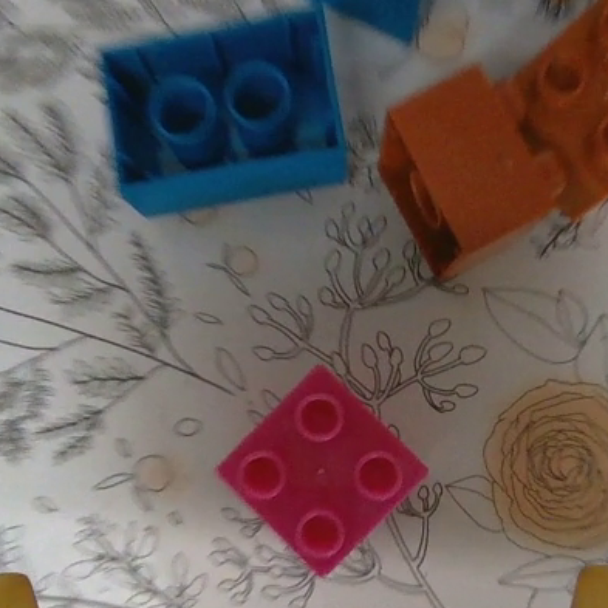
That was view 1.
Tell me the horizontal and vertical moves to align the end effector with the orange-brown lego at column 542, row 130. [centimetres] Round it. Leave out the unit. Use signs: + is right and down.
[5, -6]
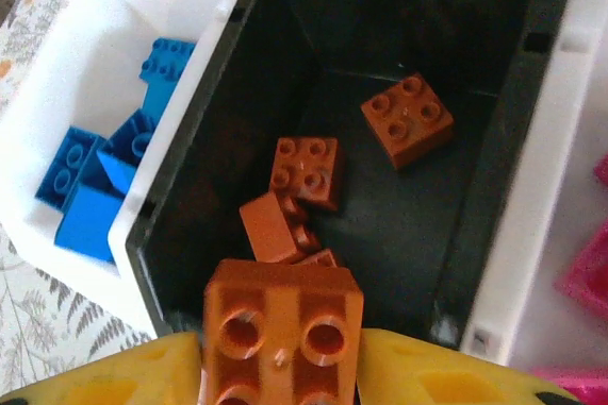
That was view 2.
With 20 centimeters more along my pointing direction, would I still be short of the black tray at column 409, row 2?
no
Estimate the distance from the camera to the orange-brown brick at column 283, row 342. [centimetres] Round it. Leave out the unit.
8
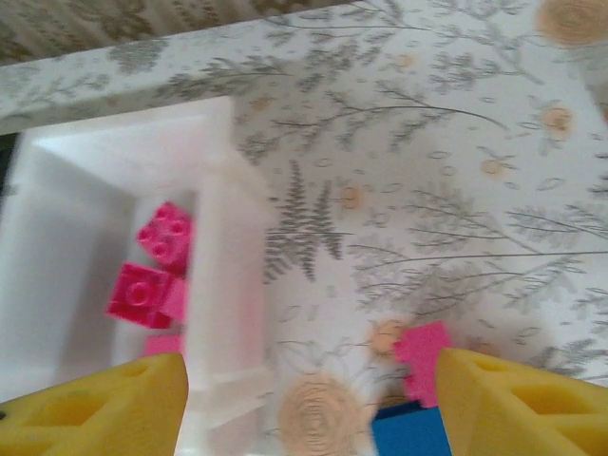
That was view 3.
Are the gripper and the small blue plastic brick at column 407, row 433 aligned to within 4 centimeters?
no
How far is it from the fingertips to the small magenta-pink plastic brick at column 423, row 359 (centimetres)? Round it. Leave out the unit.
9
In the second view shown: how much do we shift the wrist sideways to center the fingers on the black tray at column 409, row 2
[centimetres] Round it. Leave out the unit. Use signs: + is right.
5
